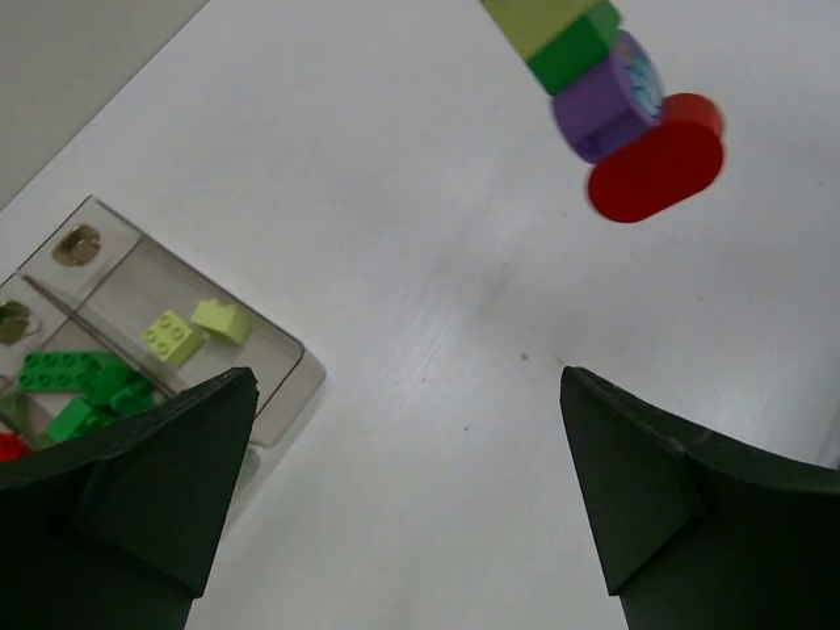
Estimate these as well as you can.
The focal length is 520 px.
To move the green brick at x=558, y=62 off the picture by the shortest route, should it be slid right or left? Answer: right
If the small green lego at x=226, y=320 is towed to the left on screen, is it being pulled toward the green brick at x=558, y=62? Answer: no
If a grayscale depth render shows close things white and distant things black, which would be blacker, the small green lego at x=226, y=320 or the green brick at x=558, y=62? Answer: the small green lego
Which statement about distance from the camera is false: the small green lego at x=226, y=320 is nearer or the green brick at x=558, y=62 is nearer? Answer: the small green lego is nearer
